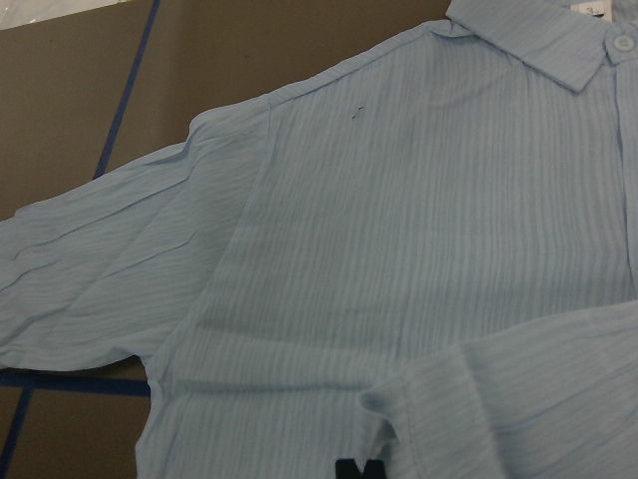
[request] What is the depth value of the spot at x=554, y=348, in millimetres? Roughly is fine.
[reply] 217 millimetres
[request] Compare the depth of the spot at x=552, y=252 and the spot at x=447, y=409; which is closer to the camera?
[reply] the spot at x=447, y=409
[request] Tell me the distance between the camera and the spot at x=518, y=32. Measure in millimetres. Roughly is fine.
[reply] 337 millimetres
